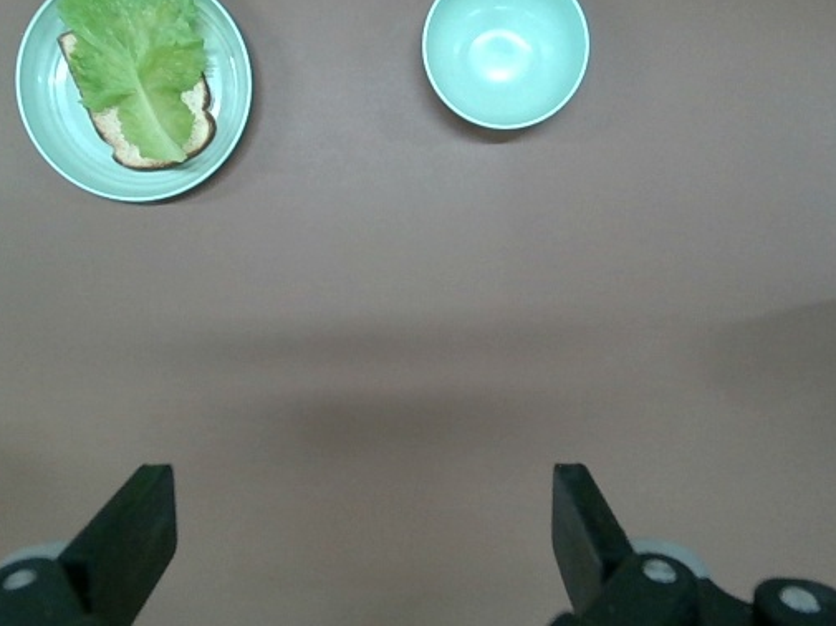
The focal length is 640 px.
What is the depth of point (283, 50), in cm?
56.6
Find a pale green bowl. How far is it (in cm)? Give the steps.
Position in the image: (505, 33)
Opposite edges: (422, 44), (588, 44)
Size in the image = 588 - 422 = 166 px
Physical size ≈ 13.6 cm
Depth = focal length · physical size / size in the image = 640 · 13.6 / 166 = 52.4 cm
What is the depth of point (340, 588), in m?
0.594
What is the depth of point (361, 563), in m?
0.593
